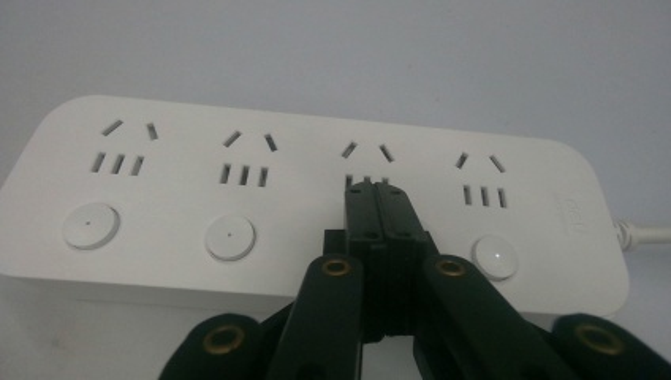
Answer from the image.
Going straight from the round button at pixel [92, 224] to the power strip at pixel [171, 201] covers 2 centimeters.
